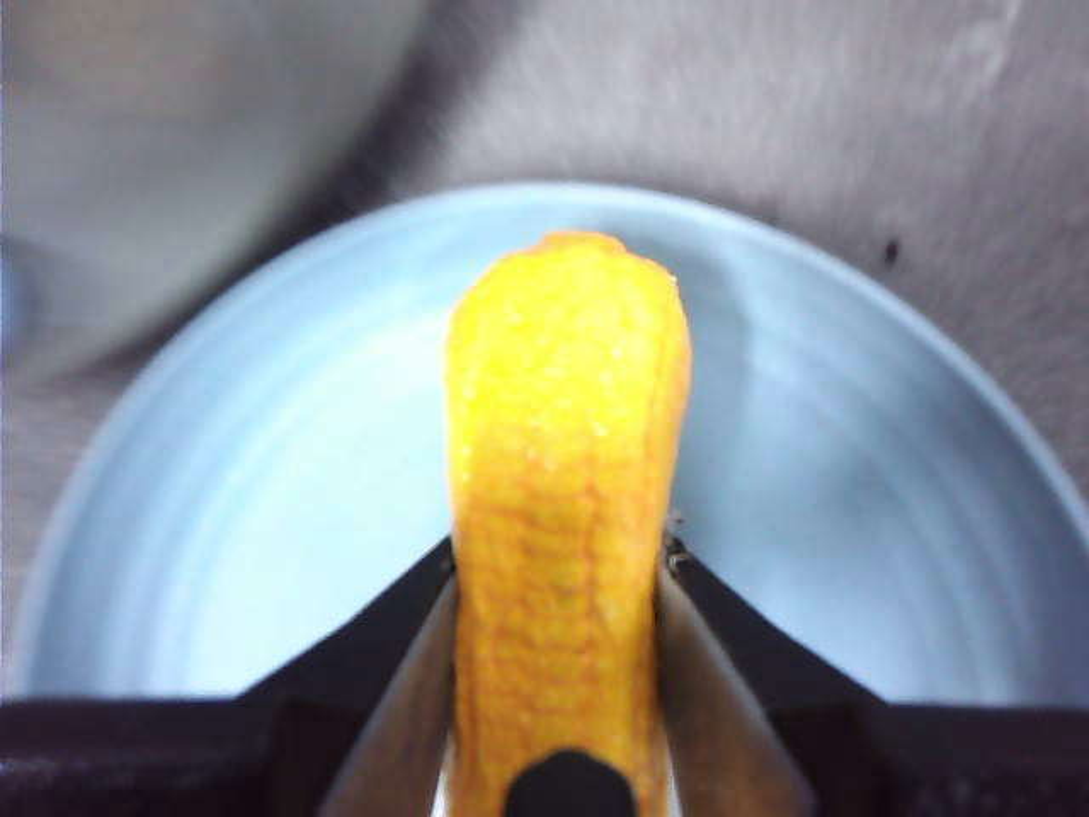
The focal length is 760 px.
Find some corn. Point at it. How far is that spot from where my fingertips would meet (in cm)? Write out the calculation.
Where the fingertips would meet: pixel (557, 554), depth: about 13.4 cm
Corn: pixel (565, 494), depth: about 10.9 cm
Ahead = object depth - fingertip depth = 10.9 - 13.4 = -2.5 cm
Right of the fingertips: about 0.1 cm
Down from the fingertips: about -1.3 cm
Straight-line distance = sqrt(ahead^2 + right^2 + down^2) = sqrt((-2.5)^2 + 0.1^2 + (-1.3)^2) = 2.8 cm
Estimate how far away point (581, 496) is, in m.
0.109
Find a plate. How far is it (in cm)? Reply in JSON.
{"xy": [257, 513], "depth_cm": 16.5}
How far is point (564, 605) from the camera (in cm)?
10.7
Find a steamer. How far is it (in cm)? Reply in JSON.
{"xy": [172, 138], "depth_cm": 12.3}
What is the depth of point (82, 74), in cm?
10.7
